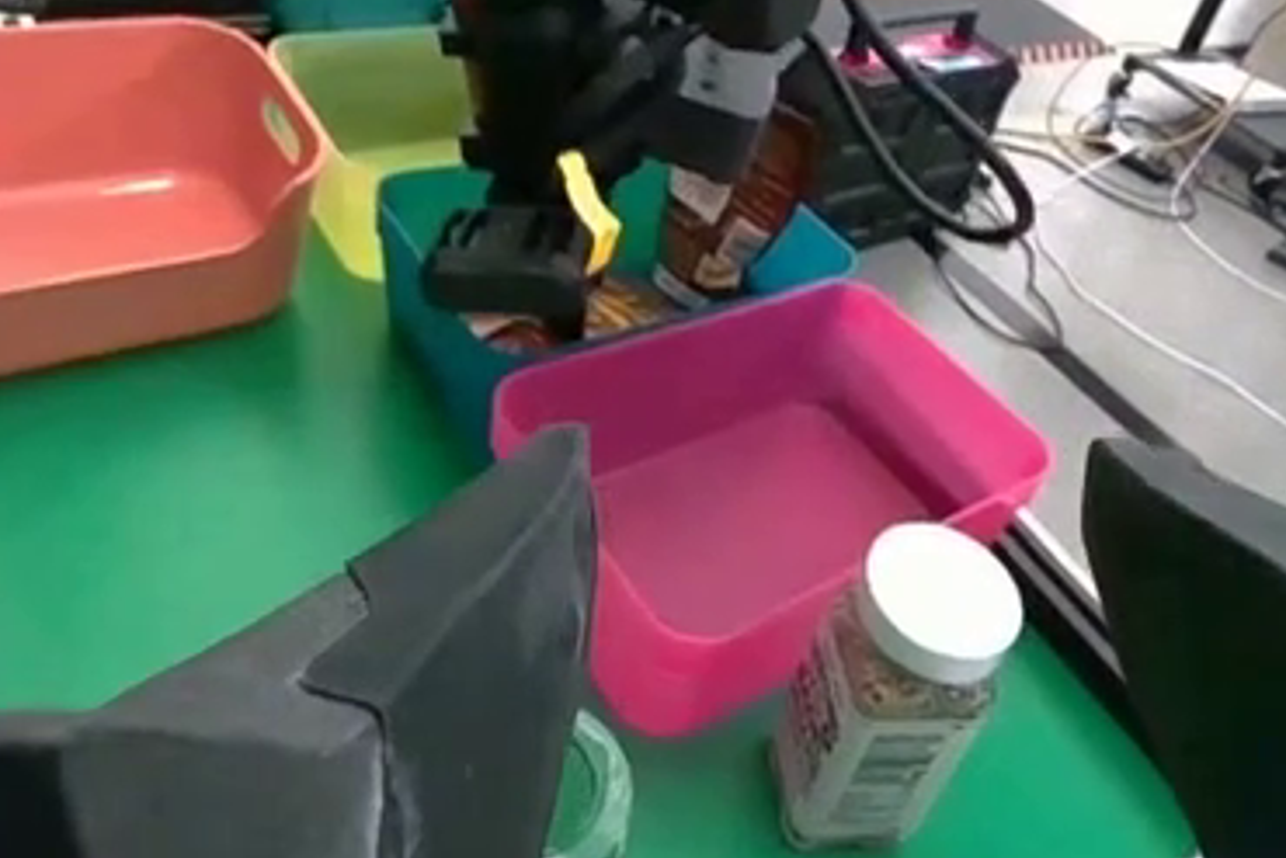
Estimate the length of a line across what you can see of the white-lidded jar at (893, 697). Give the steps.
Actual size ≈ 5.2 cm
Opposite edges: (810, 653), (972, 740)
Size in pixels = √((972 − 810)² + (740 − 653)²) = 184 px
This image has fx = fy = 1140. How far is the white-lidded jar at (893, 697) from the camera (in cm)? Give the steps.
Depth = focal length × actual size ÷ size in pixels = 1140 × 5.2 ÷ 184 = 32.2 cm
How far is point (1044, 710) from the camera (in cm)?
42.3
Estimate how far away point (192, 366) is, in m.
0.456
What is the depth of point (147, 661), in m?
0.353
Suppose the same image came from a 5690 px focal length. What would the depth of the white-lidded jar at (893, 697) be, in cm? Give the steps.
Depth = focal length × actual size ÷ size in pixels = 5690 × 5.2 ÷ 184 = 160.8 cm
